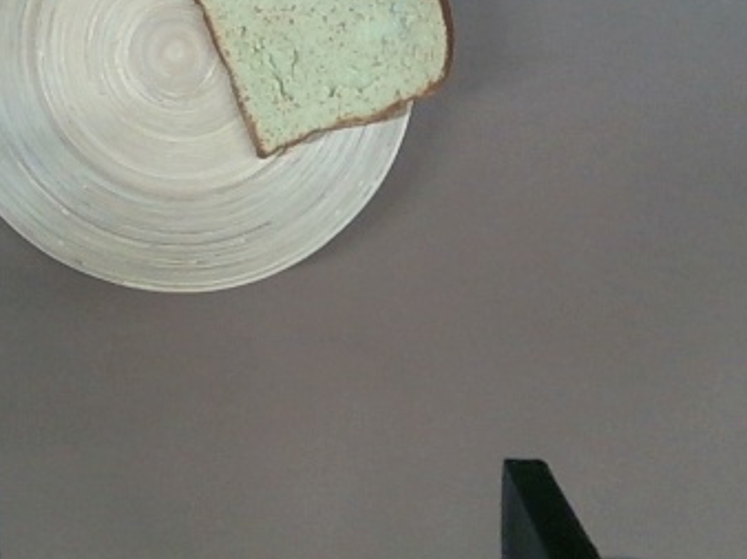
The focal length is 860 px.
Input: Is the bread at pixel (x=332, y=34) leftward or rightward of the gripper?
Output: right
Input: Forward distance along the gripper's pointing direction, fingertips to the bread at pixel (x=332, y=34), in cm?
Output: 35.6 cm
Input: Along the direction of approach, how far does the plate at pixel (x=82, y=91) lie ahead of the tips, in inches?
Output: 15.9 in
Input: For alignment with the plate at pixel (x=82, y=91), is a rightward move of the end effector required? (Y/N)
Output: N
